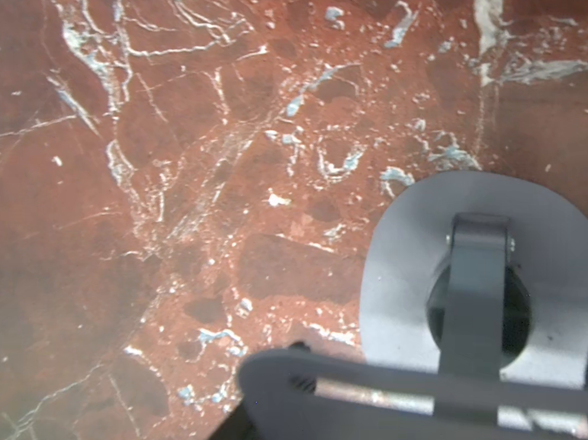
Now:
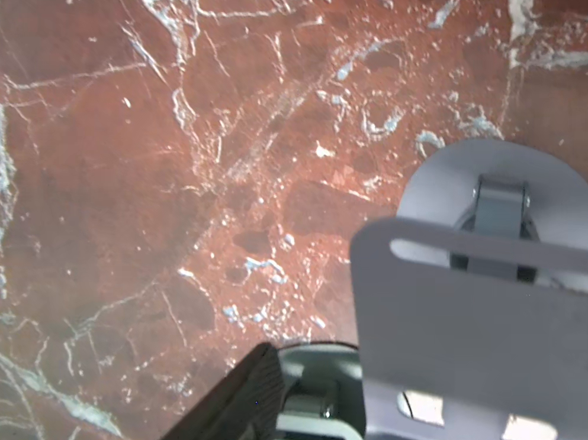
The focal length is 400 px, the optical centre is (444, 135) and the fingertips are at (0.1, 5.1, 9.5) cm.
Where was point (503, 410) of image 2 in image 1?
out of view
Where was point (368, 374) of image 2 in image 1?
out of view
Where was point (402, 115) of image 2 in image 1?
[363, 151]
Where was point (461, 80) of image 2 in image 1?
[427, 105]
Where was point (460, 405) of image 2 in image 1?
out of view
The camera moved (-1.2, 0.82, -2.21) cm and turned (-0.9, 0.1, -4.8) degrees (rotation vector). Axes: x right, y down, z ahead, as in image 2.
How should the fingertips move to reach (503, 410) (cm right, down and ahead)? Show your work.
Same point in image 1: out of view, so can't triangulate
Depth by eye ~ 9.4 cm
Right of the camera ~ 1.4 cm
Down from the camera ~ 6.0 cm
Offset = (right, down, depth) - fingertips = (1.4, 6.0, 9.4) - (0.1, 5.1, 9.5) = (1.3, 0.9, -0.1) cm
Between the fingers? yes
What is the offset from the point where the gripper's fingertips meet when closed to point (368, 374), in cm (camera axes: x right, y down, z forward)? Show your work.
Same point in image 1: out of view, so can't triangulate
Depth by eye ~ 9.5 cm
Right of the camera ~ -1.8 cm
Down from the camera ~ 5.3 cm
Offset = (right, down, depth) - fingertips = (-1.8, 5.3, 9.5) - (0.1, 5.1, 9.5) = (-1.9, 0.2, 0.0) cm
Between the fingers? yes
